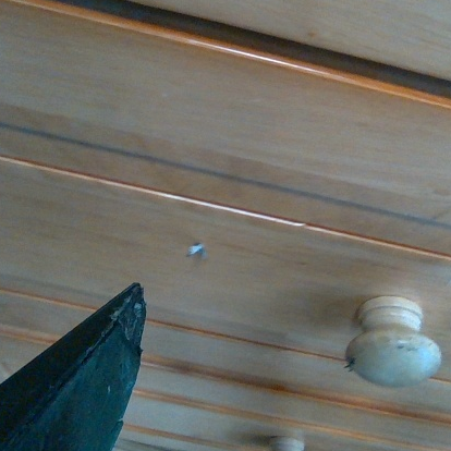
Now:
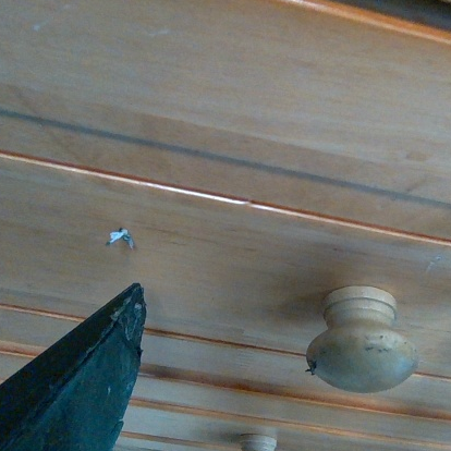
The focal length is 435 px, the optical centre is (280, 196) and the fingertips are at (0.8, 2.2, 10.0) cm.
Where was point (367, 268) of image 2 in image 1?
[398, 281]
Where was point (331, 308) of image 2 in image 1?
[366, 314]
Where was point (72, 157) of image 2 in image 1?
[168, 186]
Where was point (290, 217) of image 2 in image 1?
[337, 237]
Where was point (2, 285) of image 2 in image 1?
[86, 289]
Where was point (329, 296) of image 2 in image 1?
[364, 305]
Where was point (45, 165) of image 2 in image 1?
[146, 191]
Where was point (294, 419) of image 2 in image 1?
[322, 422]
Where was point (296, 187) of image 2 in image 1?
[345, 214]
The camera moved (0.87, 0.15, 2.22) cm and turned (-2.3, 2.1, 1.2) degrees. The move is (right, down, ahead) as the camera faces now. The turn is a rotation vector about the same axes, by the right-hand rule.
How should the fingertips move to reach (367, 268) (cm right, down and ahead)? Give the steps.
In image 1: (398, 281)
Lens distortion: small
Corrected for the turn = (398, 281) rotated by (2.3, -2.1, -1.2) degrees = (382, 260)
Parallax in x = 382 − 367 = 15 px
Pixels from centre = 382 − 280 = 102 px
Depth = (focal length × move right − pixels from centre × move ahead) / parallax = (435 × 0.87 − 102 × 2.22) / 15 = (378.45 − 226.44) / 15 = 152.01 / 15 = 10.1 cm
Right of the camera = (x − centre x) × depth / focal length = (367 − 280) × 10.1 / 435 = 2.0 cm
Down from the camera = (y − centre y) × depth / focal length = (268 − 196) × 10.1 / 435 = 1.7 cm
Offset = (right, down, depth) − fingertips = (2.0, 1.7, 10.1) − (0.8, 2.2, 10.0) = (1.2, -0.5, 0.1) cm
Would the fingertips close on that exact spot? yes
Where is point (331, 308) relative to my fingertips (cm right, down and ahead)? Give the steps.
In image 1: (366, 314)
Lens distortion: small
Corrected for the turn = (366, 314) rotated by (2.3, -2.1, -1.2) degrees = (351, 293)
Parallax in x = 351 − 331 = 20 px
Pixels from centre = 351 − 280 = 71 px
Depth = (focal length × move right − pixels from centre × move ahead) / parallax = (435 × 0.87 − 71 × 2.22) / 20 = (378.45 − 157.62) / 20 = 220.83 / 20 = 11.0 cm
Right of the camera = (x − centre x) × depth / focal length = (331 − 280) × 11.0 / 435 = 1.3 cm
Down from the camera = (y − centre y) × depth / focal length = (308 − 196) × 11.0 / 435 = 2.8 cm
Offset = (right, down, depth) − fingertips = (1.3, 2.8, 11.0) − (0.8, 2.2, 10.0) = (0.5, 0.6, 1.0) cm
Would the fingertips close on that exact spot? maybe
